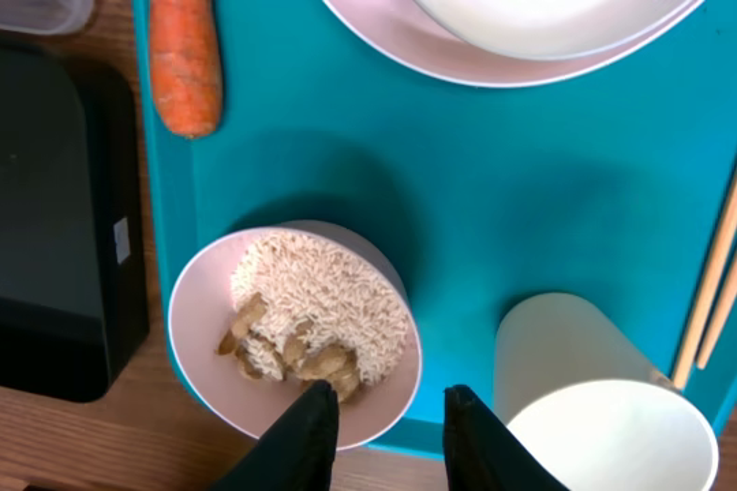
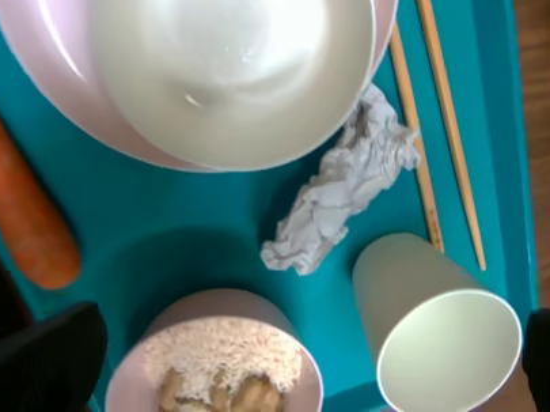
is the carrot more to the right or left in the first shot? Left.
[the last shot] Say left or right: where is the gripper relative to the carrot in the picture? Right.
